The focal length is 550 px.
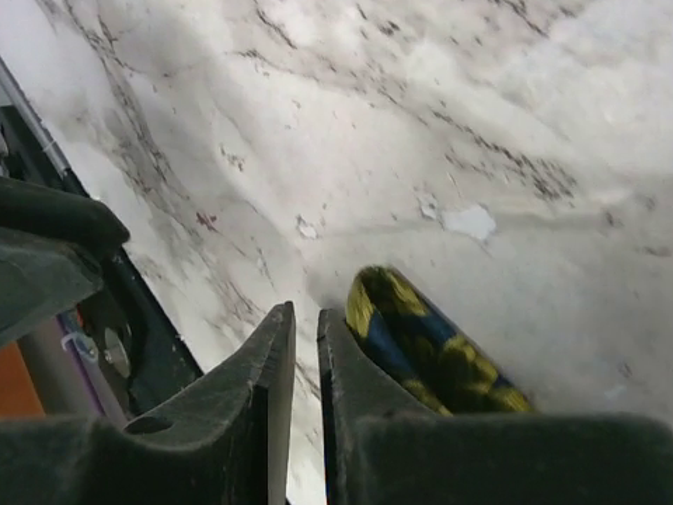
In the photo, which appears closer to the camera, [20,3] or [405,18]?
[405,18]

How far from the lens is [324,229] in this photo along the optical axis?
14.7 cm

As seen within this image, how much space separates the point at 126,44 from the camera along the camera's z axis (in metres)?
0.202

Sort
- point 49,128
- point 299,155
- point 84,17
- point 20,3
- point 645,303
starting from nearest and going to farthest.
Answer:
point 645,303 < point 299,155 < point 84,17 < point 20,3 < point 49,128

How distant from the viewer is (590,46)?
0.084 meters

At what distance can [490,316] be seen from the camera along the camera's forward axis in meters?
0.114

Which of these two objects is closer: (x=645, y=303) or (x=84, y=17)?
(x=645, y=303)

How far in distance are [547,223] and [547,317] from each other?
0.73 inches

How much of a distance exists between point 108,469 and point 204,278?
17.6 centimetres

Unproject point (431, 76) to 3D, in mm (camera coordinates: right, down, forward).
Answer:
(18, -34, 107)

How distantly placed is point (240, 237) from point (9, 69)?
256mm

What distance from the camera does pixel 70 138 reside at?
0.285 meters

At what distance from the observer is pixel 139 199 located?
23.8 cm

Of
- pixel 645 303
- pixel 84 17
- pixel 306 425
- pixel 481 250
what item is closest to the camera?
pixel 645 303

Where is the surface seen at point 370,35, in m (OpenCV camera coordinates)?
(0.007, -0.046, 0.115)

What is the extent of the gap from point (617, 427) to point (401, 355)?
0.325 feet

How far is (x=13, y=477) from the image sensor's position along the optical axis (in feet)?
0.103

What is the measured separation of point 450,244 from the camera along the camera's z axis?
4.57 inches

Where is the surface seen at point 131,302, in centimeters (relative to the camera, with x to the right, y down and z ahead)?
(-10.6, 2.6, 28.0)

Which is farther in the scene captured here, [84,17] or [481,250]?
[84,17]

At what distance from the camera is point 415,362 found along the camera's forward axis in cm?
13.1

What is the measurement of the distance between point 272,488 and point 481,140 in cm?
7.7

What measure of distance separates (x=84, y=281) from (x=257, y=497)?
68 mm
